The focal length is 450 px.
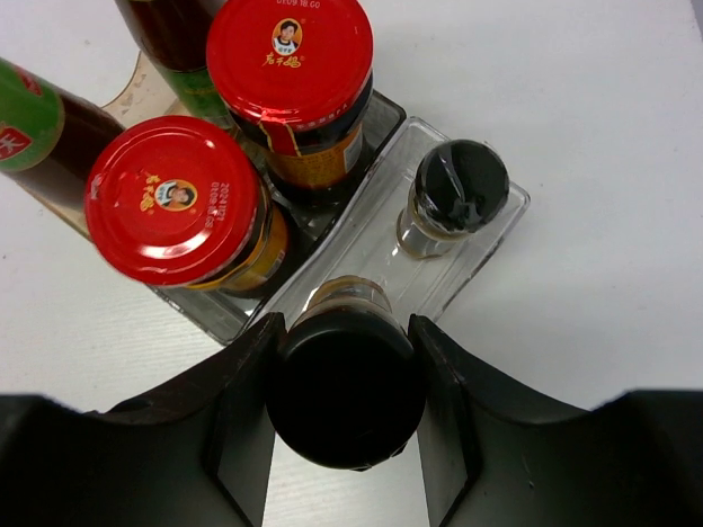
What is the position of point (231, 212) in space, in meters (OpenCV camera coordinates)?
(-0.043, -0.018, 0.159)

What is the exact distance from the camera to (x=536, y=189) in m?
0.299

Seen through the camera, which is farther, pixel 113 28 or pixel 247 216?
pixel 113 28

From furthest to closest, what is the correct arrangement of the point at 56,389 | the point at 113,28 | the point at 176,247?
the point at 113,28 → the point at 56,389 → the point at 176,247

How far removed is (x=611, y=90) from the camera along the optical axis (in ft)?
1.011

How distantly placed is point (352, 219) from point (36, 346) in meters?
0.228

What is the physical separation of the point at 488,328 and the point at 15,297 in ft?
1.046

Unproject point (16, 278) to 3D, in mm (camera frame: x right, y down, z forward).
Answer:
(-231, 10, 299)

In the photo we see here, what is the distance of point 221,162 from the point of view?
0.530 ft

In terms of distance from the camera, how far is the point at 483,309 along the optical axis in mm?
289

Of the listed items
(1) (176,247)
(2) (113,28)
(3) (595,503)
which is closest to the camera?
(3) (595,503)

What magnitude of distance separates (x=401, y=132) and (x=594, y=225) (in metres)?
0.150

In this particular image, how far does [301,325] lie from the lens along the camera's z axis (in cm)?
11.2

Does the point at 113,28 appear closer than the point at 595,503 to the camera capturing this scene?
No

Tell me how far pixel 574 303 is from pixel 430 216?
153 mm

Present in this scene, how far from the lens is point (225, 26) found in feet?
0.553

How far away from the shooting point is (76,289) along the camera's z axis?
11.67 inches

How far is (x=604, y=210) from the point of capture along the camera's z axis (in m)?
0.296

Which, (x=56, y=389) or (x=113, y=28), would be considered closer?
(x=56, y=389)

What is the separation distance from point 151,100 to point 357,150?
0.152m

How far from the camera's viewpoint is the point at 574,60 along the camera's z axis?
31.2 centimetres

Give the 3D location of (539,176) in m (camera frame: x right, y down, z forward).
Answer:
(0.127, -0.059, 0.301)

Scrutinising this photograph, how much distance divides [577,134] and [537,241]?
8.1 centimetres
